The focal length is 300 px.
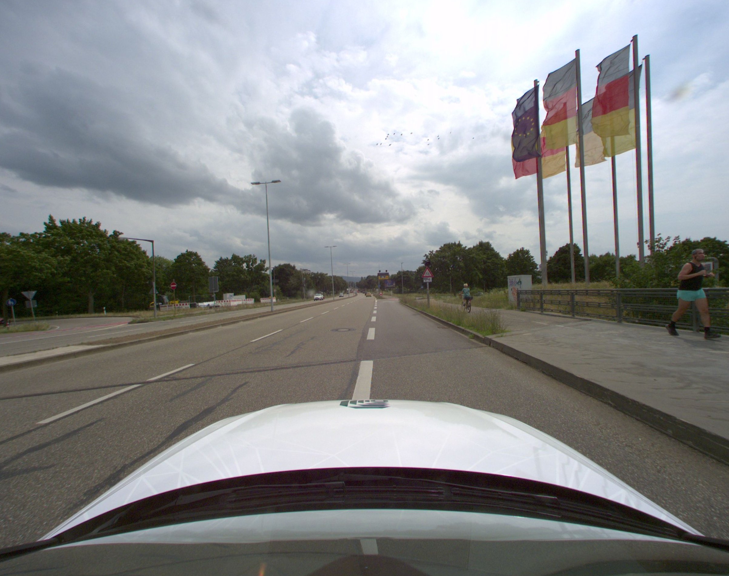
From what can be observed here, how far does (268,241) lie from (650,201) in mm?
31532

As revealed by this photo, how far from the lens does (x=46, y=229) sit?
135 feet

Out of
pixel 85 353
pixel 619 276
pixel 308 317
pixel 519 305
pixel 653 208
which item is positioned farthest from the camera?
pixel 653 208

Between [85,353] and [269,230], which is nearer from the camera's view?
[85,353]

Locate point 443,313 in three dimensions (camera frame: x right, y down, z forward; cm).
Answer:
(359, 115, 1352)

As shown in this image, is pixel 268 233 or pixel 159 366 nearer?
pixel 159 366

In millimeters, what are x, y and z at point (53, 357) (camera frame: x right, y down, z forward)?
(-7243, 1604, 6742)

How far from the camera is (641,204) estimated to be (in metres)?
22.8

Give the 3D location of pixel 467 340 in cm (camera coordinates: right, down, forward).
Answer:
(310, 157, 896)

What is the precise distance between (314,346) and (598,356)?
643 cm

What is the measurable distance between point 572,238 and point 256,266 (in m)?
59.7

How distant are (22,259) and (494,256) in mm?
78203

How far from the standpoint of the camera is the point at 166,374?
18.6ft

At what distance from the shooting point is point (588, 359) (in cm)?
537

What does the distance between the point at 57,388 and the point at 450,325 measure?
37.6 ft

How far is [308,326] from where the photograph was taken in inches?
527

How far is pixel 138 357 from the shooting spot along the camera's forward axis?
7.32 m

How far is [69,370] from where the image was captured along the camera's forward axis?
6079 millimetres

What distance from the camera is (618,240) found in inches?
1118

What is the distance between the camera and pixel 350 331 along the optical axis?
1130cm

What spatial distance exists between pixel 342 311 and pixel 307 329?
11.3 meters

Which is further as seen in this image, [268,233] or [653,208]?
[653,208]

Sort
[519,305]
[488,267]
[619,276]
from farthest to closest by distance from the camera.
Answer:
[488,267]
[519,305]
[619,276]
